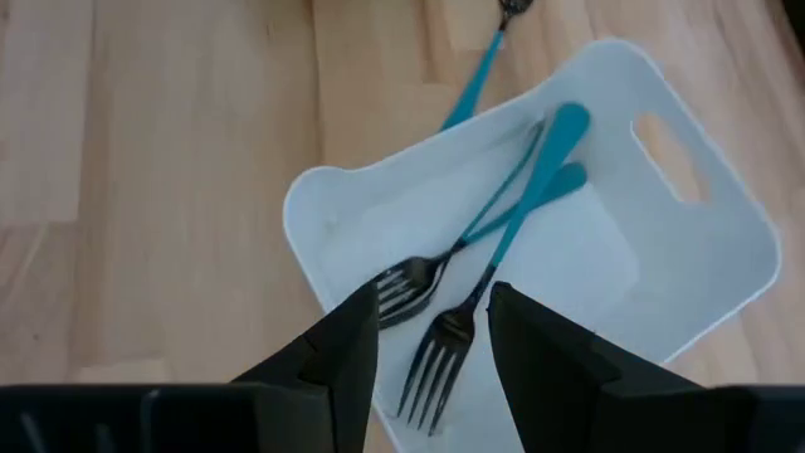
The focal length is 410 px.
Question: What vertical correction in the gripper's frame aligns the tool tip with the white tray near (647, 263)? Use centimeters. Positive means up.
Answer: -5.3

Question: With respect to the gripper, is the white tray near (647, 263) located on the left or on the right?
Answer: right

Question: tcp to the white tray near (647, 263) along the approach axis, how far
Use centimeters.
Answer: 13.2

